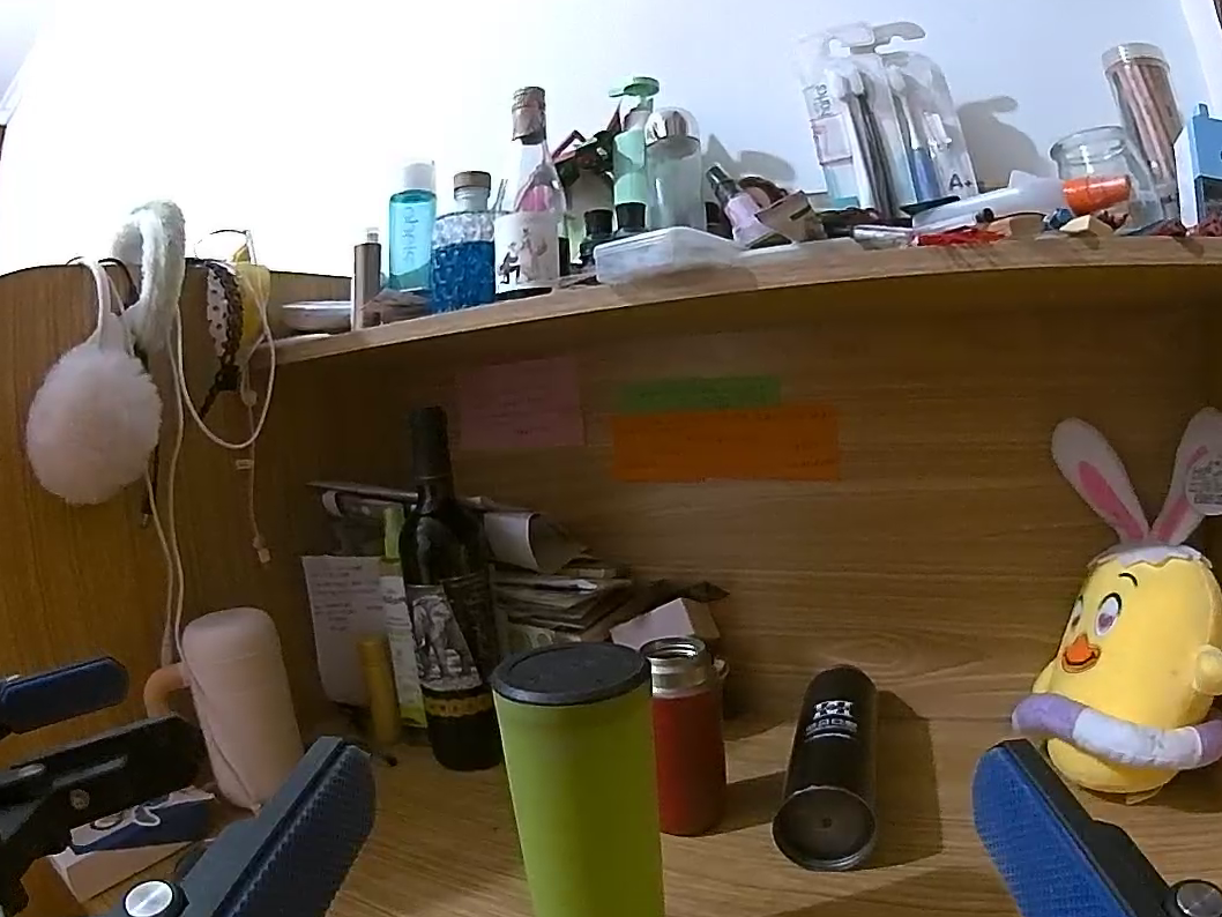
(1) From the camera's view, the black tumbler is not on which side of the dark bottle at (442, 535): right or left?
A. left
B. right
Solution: A
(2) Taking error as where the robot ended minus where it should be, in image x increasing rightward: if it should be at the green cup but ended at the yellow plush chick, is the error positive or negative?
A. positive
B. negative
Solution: A
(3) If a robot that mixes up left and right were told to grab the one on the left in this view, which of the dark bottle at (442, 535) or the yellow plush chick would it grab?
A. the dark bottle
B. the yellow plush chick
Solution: B
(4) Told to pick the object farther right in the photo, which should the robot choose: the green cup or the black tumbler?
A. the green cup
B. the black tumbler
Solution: B
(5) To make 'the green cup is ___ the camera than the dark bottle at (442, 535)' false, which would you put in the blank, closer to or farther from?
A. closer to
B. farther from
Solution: B
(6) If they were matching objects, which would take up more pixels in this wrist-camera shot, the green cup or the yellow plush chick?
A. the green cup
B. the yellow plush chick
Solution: A
